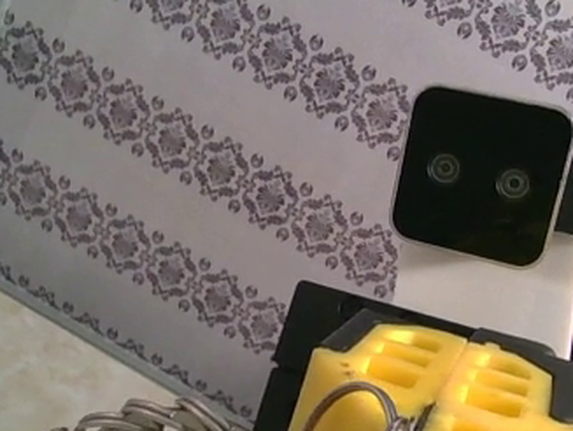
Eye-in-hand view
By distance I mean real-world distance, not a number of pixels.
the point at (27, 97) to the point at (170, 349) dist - 316 millimeters
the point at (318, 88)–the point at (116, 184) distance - 247 millimeters
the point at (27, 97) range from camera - 774 millimeters
